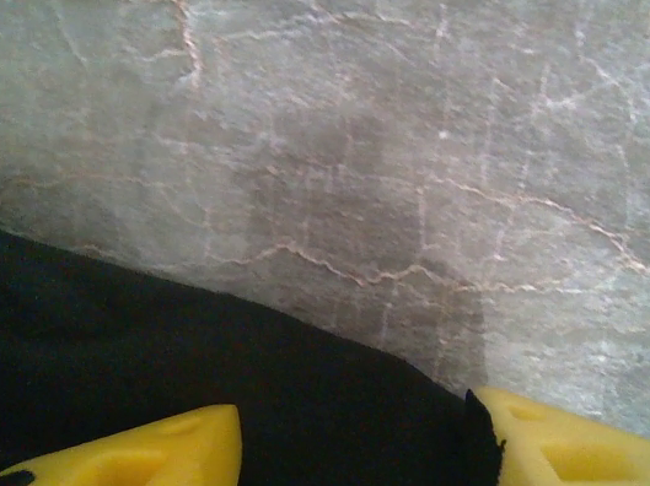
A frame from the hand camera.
how far away is the spot at (634, 318) from the camera in this shot
103 mm.
Any idea how far the spot at (267, 382) is from the spot at (294, 306)?
16 mm.
From this vantage point, how far off is the spot at (92, 111)?
92 mm.
How far is the spot at (634, 318) located from the spot at (47, 355)?
121 mm.
From this vantage point, how far off is the spot at (509, 74)?
94 mm.
In this photo, does the spot at (633, 122) lie less than 220 mm from the point the shot was taken from?
Yep.
What's the camera depth reading for the spot at (294, 306)?
100 mm.
